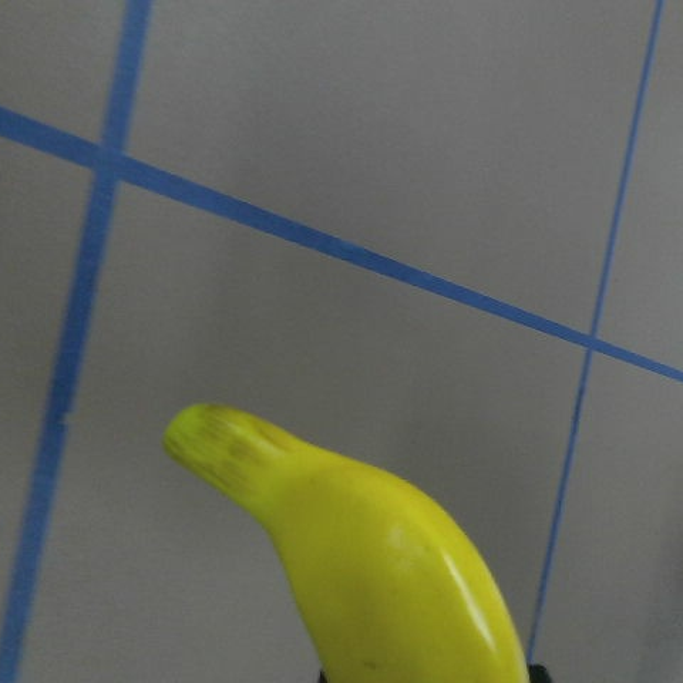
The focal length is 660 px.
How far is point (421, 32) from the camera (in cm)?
33.7
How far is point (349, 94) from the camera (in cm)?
31.4
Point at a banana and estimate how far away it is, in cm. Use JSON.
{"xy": [397, 598], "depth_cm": 12.3}
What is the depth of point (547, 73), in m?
0.402
